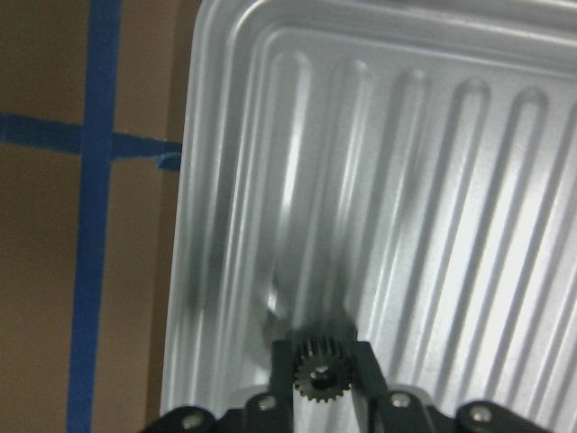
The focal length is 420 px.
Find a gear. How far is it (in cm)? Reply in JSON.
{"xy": [323, 367], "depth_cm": 14.2}
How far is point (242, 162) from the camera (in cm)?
14.3
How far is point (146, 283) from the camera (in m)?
0.154
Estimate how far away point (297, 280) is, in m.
0.154
